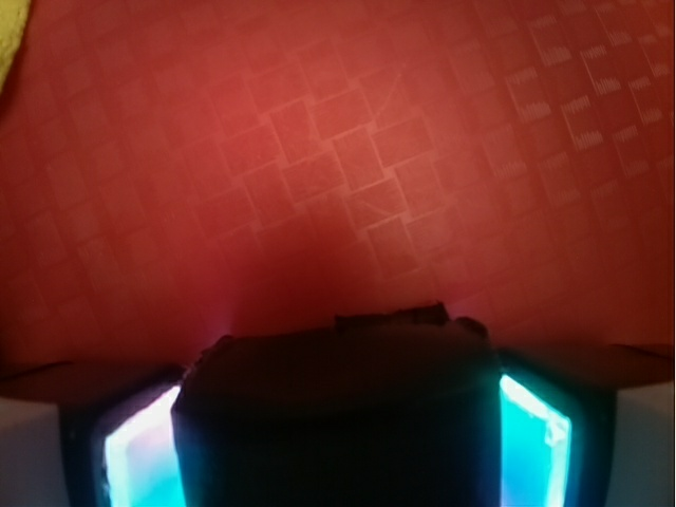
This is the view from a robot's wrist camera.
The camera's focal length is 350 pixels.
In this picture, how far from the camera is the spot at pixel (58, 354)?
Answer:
0.073 metres
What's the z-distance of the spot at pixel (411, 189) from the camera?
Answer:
0.070 metres
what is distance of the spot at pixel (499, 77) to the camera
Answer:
0.068 metres
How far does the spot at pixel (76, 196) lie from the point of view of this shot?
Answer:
0.069 metres
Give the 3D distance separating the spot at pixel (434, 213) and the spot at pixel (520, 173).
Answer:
0.020 metres
